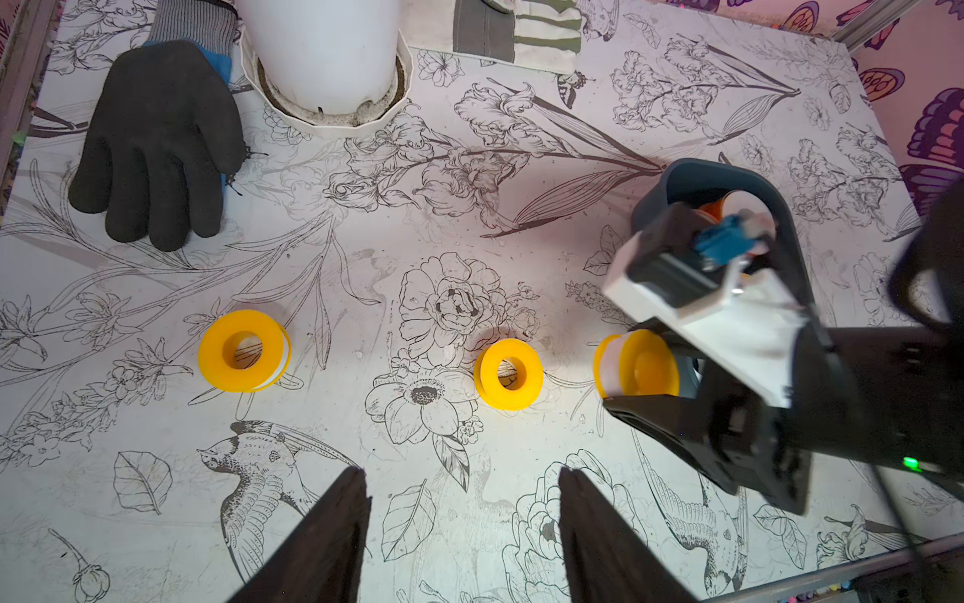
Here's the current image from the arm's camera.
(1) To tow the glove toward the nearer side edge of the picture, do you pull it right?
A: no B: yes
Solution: A
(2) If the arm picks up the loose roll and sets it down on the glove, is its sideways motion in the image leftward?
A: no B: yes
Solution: B
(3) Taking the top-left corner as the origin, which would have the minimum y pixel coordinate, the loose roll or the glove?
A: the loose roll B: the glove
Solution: B
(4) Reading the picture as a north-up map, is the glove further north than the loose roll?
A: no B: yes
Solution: B
